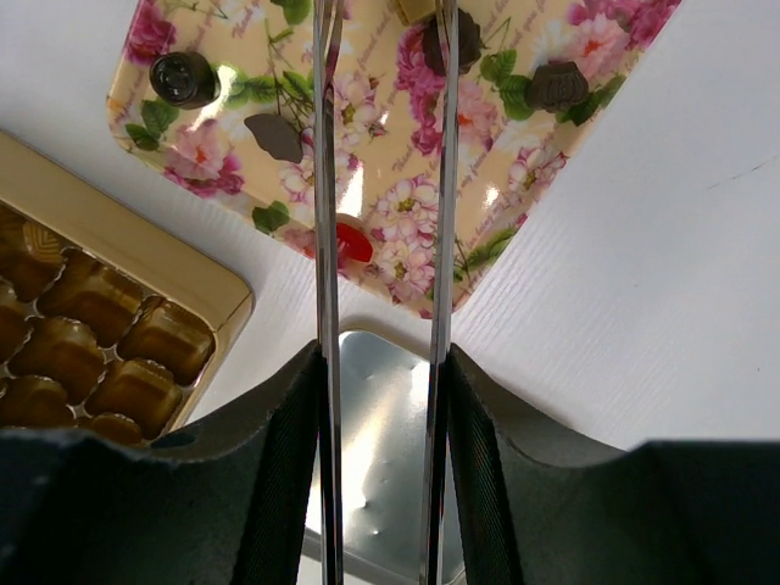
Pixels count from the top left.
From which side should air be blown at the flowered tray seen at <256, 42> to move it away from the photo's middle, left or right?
right

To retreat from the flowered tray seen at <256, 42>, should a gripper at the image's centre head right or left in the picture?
right

